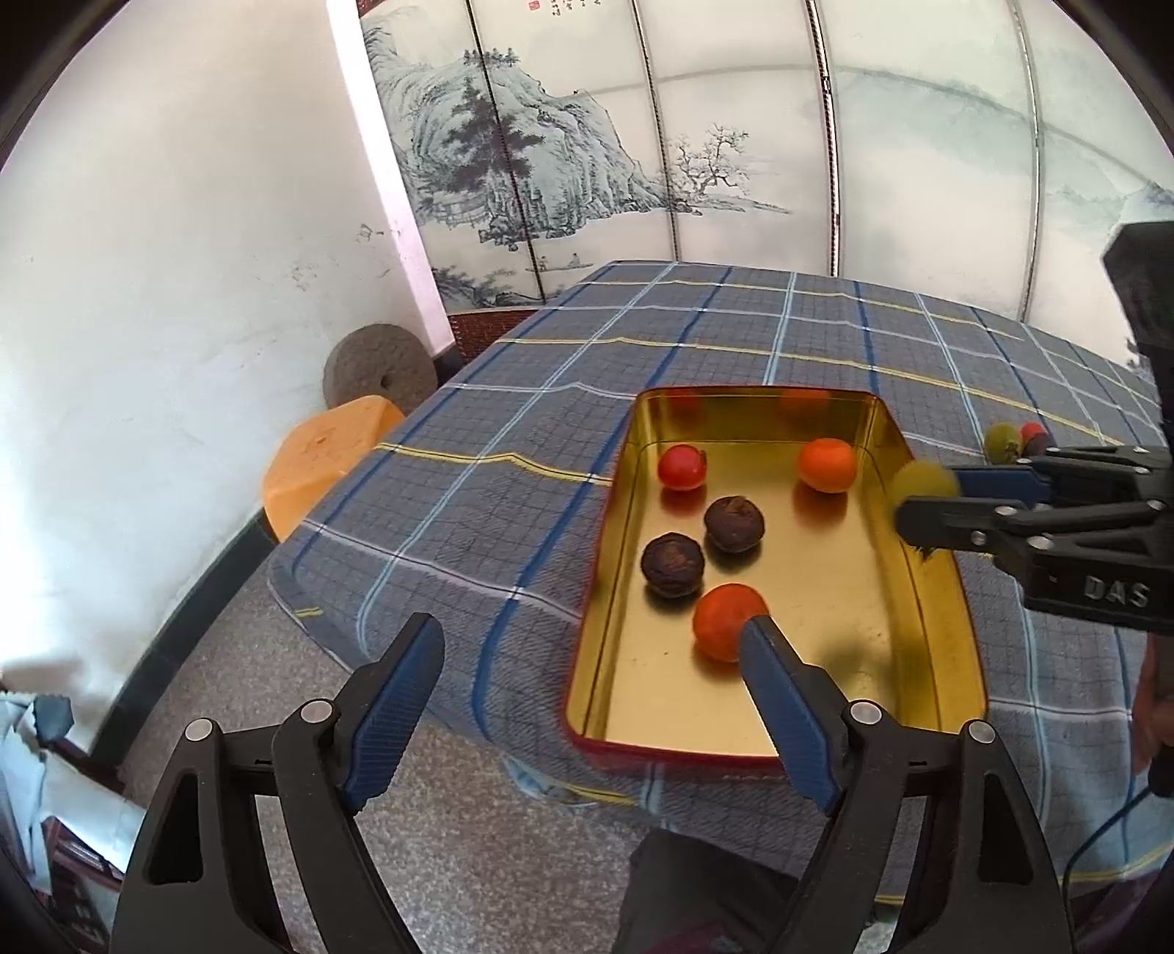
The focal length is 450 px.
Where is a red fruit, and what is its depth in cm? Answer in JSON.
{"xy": [682, 465], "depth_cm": 27.8}
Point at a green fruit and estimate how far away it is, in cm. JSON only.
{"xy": [923, 478], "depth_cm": 14.6}
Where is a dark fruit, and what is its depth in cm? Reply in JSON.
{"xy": [735, 525], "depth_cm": 24.1}
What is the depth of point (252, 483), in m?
1.215
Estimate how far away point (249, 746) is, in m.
0.058
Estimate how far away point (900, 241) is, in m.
0.674
